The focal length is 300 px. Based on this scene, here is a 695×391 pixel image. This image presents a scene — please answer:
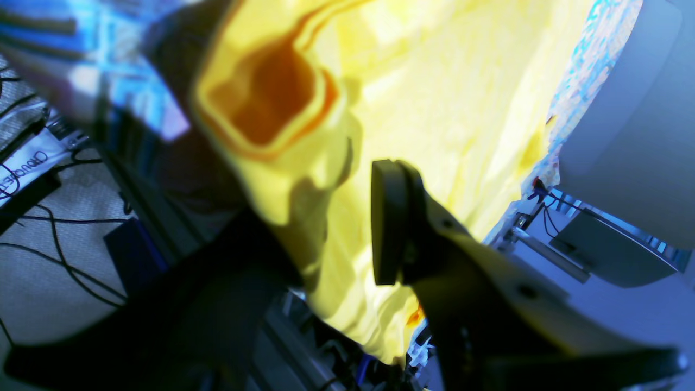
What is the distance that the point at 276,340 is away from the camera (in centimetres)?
25.2

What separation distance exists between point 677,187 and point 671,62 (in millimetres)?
394

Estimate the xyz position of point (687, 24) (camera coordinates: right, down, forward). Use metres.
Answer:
(0.728, -0.380, 0.620)

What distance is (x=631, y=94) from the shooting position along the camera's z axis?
79.5 centimetres

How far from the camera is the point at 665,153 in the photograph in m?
0.820

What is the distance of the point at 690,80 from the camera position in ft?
2.215

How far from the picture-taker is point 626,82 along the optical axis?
30.75 inches

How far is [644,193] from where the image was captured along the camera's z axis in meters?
0.947

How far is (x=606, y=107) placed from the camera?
86.4cm

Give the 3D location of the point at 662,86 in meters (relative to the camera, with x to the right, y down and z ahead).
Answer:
(0.779, -0.282, 0.727)

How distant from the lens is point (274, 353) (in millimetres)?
246

